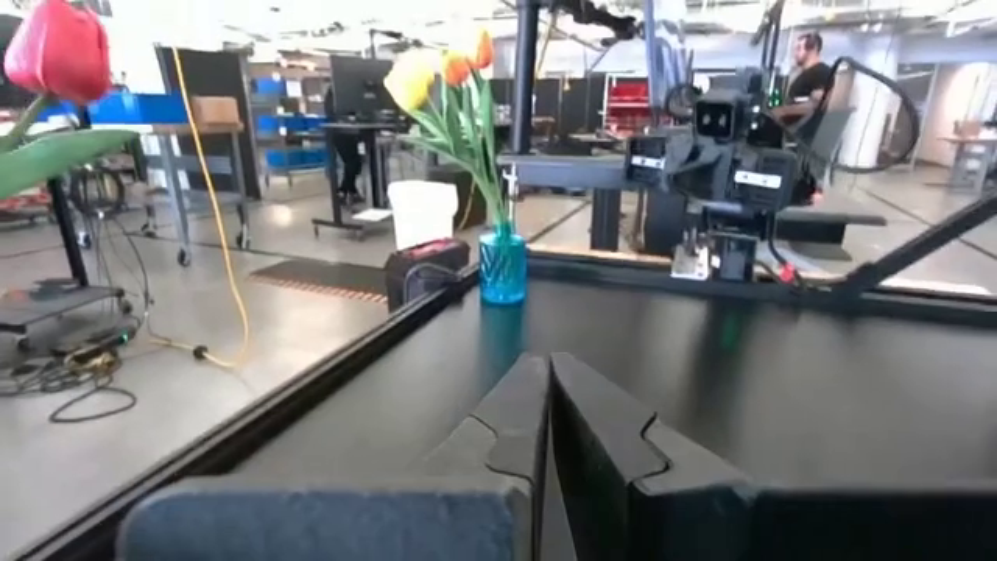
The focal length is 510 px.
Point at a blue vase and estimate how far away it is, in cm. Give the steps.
Location: (503, 243)
Endpoints: (503, 223), (503, 304)
Span in pixels = 304 - 223 = 81 px
True span ≈ 10.7 cm
Distance = focal length × true span / span in pixels = 510 × 10.7 / 81 = 67.4 cm
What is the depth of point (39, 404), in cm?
193.3
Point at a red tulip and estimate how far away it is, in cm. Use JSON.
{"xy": [56, 63], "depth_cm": 22.9}
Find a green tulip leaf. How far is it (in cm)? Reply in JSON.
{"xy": [59, 150], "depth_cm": 21.8}
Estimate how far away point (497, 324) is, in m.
0.611
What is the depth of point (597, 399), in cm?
8.0
